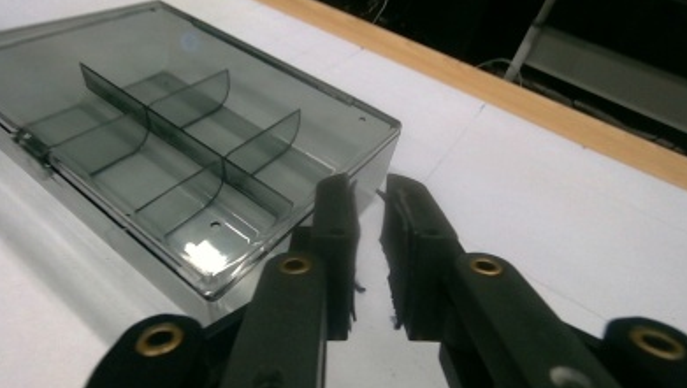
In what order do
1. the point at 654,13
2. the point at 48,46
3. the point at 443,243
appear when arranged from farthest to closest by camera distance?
the point at 654,13, the point at 48,46, the point at 443,243

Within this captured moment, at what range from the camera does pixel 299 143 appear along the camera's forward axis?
0.232 meters

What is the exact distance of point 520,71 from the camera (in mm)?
1495

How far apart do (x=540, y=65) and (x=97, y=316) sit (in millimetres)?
1633

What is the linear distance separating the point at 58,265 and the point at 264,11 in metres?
0.302

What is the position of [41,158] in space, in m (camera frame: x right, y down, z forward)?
(-0.114, -0.013, 0.141)

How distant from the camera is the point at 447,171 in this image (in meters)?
0.246

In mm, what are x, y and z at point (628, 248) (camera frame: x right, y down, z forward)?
(166, 32, 224)

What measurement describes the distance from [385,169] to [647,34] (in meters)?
1.502

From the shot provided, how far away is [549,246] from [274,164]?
162mm

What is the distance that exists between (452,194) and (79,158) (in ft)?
0.688

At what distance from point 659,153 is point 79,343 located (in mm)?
437

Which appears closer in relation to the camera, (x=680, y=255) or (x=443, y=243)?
(x=443, y=243)

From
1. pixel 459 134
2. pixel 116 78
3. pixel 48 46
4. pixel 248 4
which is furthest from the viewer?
pixel 248 4

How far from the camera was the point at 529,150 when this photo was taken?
0.910 ft

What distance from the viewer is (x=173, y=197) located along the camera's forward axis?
0.194 metres

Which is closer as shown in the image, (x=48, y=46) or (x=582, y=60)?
(x=48, y=46)

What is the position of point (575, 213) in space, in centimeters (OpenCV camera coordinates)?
(14.4, 1.2, 23.8)

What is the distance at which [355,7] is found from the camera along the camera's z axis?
1757 millimetres

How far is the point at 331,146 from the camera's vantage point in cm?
22.0

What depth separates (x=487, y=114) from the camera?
30.1 cm

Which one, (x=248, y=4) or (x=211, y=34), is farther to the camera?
(x=248, y=4)

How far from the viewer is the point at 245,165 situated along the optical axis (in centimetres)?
20.2
